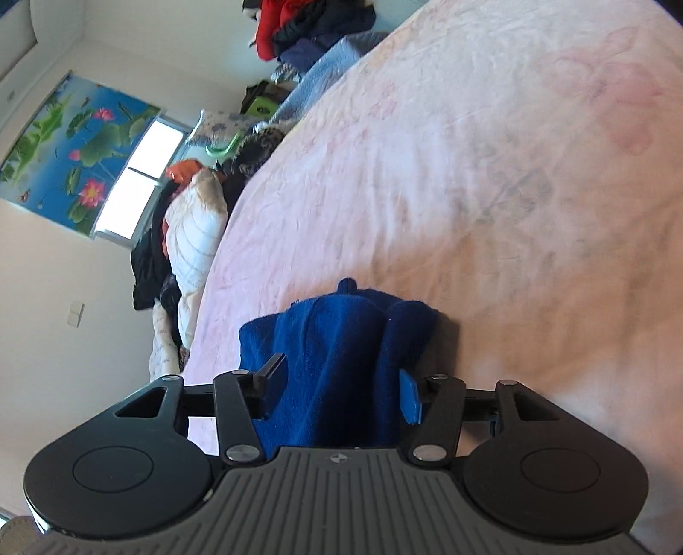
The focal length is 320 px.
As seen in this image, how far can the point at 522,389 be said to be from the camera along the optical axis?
79mm

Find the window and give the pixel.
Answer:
[136, 179]

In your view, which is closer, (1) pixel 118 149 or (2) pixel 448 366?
(2) pixel 448 366

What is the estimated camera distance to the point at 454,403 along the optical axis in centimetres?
7.7

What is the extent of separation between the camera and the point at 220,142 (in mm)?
1969

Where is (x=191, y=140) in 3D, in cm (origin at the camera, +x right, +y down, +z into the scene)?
(-104.1, -102.5, 192.0)

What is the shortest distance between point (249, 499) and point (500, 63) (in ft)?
0.907

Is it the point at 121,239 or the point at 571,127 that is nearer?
the point at 571,127

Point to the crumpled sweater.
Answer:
(337, 363)

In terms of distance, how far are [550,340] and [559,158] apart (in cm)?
9.2

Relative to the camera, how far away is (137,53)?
73.03 inches

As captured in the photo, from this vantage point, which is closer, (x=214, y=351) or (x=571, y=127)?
(x=571, y=127)

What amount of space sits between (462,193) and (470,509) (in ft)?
0.563

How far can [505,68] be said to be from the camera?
0.168m

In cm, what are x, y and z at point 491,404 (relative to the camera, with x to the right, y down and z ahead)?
(4.5, 3.5, 8.1)

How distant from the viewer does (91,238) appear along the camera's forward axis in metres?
1.686

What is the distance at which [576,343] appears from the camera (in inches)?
3.85

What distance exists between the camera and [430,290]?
0.572 feet

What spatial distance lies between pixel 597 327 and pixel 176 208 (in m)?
1.024
